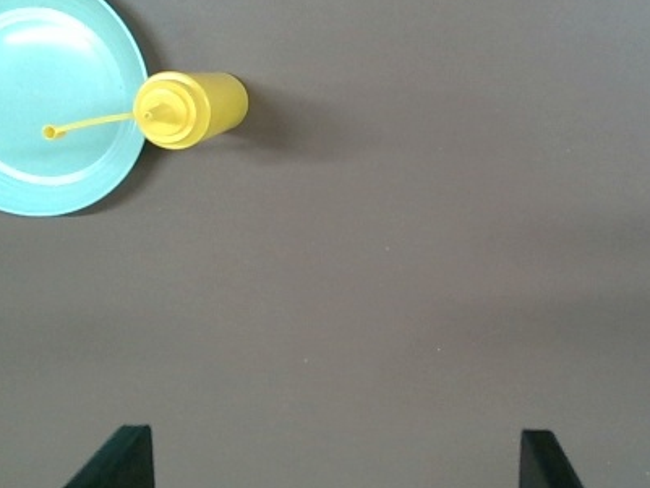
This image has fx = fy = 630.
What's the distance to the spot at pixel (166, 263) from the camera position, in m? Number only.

0.570

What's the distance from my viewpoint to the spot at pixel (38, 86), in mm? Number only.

532

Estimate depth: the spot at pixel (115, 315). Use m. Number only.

0.587

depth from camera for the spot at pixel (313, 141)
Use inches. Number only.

20.8

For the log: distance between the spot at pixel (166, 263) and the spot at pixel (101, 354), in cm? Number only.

11.0

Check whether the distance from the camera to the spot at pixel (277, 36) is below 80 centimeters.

yes

